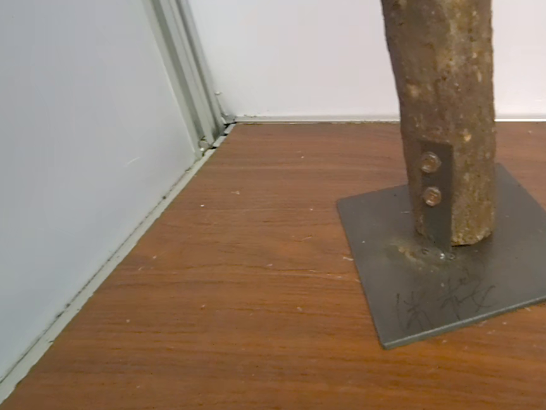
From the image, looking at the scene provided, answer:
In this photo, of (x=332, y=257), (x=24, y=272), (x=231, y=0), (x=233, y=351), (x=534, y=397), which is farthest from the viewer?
(x=231, y=0)

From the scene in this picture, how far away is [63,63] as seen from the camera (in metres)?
0.38

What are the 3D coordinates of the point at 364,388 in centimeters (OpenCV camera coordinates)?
(4.6, 8.6, 20.9)

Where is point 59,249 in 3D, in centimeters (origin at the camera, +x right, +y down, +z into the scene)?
(-14.5, 3.0, 36.6)

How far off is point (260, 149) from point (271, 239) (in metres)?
0.13

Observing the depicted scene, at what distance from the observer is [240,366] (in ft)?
0.80

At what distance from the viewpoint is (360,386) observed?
210 millimetres

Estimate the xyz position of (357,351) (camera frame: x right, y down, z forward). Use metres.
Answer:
(0.046, 0.074, 0.226)

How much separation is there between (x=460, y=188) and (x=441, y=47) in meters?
0.08

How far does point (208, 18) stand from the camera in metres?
0.49

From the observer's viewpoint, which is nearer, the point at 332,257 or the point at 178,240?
the point at 332,257

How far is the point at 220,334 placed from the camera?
0.27 m

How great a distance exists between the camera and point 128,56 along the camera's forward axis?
43.7cm

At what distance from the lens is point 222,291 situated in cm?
29.7

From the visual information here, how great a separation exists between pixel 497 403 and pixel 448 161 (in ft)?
0.39

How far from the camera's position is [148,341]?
0.928 ft

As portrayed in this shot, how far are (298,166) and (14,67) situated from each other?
202 millimetres

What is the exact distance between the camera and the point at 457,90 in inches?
7.71

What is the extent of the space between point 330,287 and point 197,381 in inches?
3.40

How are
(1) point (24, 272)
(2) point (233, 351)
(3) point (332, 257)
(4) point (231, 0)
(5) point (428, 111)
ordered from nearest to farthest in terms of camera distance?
1. (5) point (428, 111)
2. (2) point (233, 351)
3. (3) point (332, 257)
4. (1) point (24, 272)
5. (4) point (231, 0)

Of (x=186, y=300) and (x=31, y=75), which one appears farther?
(x=31, y=75)

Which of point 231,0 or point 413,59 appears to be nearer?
point 413,59

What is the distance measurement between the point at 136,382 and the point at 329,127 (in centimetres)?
27.7
